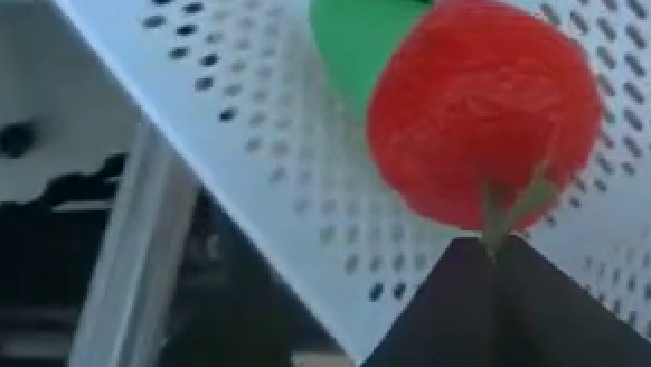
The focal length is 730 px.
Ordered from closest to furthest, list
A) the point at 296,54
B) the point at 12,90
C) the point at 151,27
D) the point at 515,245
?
the point at 515,245 → the point at 151,27 → the point at 296,54 → the point at 12,90

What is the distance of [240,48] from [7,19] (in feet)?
4.067

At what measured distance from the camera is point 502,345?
0.279ft

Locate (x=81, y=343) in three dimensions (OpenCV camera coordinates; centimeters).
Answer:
(-7.5, 5.0, 24.3)

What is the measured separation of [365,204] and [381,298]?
3.1 centimetres

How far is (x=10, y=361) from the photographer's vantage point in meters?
0.376

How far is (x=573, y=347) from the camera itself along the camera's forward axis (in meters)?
0.068

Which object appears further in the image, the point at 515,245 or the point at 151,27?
the point at 151,27

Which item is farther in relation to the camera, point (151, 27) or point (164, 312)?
point (164, 312)

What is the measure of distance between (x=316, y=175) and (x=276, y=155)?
0.047ft

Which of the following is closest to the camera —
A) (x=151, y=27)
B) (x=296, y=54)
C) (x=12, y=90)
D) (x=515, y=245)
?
(x=515, y=245)

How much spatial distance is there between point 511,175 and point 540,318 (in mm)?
40

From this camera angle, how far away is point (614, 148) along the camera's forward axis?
0.736 ft

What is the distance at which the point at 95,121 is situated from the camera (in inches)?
52.57

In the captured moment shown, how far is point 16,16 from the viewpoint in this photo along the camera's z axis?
1.315 metres

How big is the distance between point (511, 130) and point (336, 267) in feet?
0.348

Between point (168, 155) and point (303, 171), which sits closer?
point (303, 171)

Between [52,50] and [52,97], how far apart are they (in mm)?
89

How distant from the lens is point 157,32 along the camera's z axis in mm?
206

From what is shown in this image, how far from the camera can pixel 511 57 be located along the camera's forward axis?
0.111m

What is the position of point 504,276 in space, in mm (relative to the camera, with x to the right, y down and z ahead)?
(22, 11, 89)

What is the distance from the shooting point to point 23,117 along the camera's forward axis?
1.404 meters

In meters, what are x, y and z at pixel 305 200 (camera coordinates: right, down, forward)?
(-0.005, 0.005, 0.213)
